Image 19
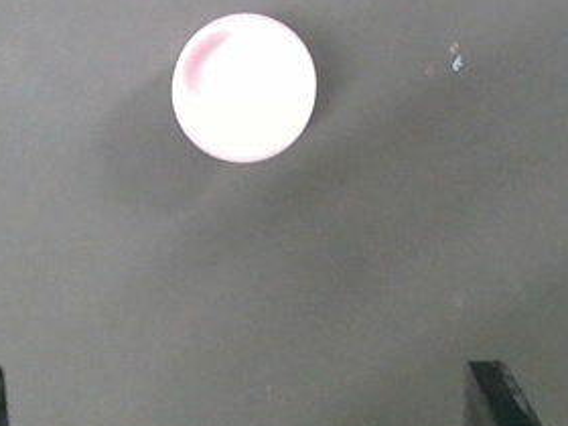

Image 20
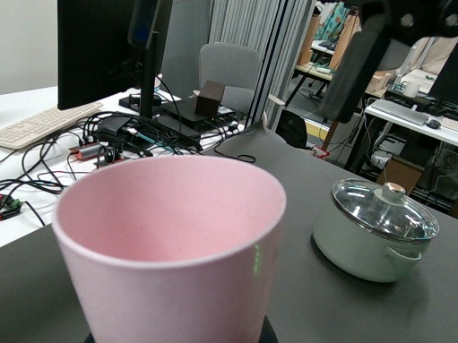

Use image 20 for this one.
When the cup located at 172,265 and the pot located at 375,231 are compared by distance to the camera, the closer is the cup.
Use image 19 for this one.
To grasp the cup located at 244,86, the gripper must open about 7.8 cm.
